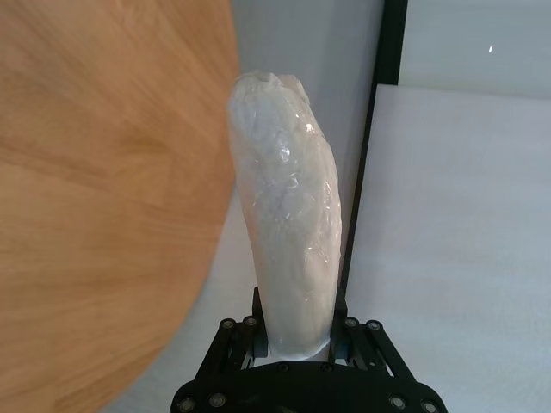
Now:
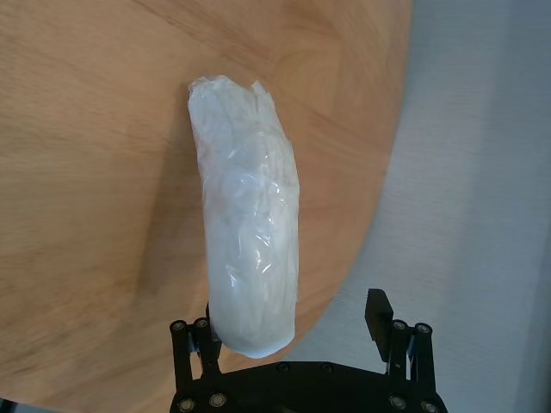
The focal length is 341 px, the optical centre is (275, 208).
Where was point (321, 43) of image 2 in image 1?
[153, 157]
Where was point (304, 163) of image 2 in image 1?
[135, 242]
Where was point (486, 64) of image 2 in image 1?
hidden
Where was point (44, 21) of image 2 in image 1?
out of view
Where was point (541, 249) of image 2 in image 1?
hidden
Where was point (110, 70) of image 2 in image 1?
out of view
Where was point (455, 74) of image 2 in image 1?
hidden
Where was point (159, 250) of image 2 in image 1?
[0, 320]
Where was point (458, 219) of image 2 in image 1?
hidden
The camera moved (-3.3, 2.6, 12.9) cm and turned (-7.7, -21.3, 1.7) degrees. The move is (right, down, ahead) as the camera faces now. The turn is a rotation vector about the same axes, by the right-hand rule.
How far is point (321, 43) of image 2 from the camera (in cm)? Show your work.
In image 1: (153, 157)
Lens distortion: small
With the camera's turn undone = (153, 157) rotated by (7.7, 21.3, -1.7) degrees = (281, 115)
Parallax in y = 115 − 43 = 72 px
Pixels from centre = 115 − 208 = -93 px
Depth = (focal length × move down − pixels from centre × move ahead) / parallax = (341 × 2.6 − (-93) × 12.9) / 72 = (886.6 − (-1199.7)) / 72 = 2086.3 / 72 = 29.0 cm
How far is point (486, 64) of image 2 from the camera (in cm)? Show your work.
In image 1: hidden, so can't triangulate
Depth by eye ≈ 49.7 cm
